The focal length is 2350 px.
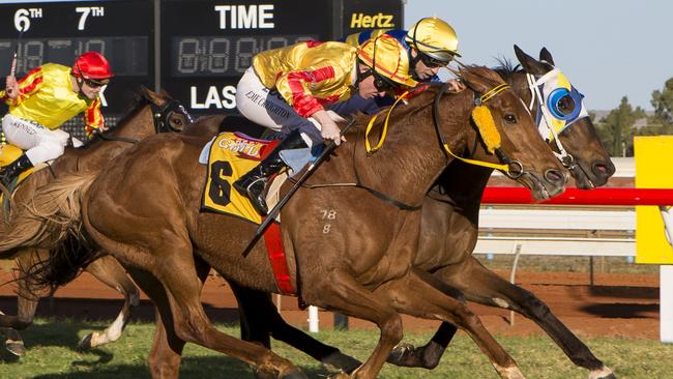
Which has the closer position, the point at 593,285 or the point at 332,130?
the point at 332,130

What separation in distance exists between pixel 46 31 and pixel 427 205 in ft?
29.6

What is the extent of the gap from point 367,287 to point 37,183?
5.21 metres

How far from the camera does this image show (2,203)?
45.1 ft

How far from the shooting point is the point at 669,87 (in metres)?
56.4

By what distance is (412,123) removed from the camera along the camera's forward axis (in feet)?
30.7

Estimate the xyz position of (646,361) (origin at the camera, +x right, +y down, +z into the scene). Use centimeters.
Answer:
(166, 92, 1257)

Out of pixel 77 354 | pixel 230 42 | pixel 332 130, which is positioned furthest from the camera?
pixel 230 42

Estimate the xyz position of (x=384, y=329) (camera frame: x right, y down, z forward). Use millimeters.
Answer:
(179, 523, 8766)

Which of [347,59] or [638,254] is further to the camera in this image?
[638,254]

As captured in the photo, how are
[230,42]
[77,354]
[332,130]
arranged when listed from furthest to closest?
[230,42], [77,354], [332,130]

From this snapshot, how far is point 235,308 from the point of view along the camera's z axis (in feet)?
61.1

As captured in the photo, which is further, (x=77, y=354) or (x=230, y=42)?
(x=230, y=42)

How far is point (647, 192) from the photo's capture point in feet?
44.2

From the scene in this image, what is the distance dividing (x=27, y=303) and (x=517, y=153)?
5.32 m

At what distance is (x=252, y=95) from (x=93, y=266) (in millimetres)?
3999

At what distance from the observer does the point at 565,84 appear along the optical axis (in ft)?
35.3

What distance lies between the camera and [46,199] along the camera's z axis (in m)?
10.5

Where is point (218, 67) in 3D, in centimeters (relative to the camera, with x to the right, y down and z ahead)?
(-92, -95, 1837)

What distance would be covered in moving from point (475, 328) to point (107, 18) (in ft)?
32.5

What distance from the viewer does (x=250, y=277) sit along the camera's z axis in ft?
30.9

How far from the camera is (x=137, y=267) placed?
10.0 meters

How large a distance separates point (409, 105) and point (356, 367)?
4.68 ft
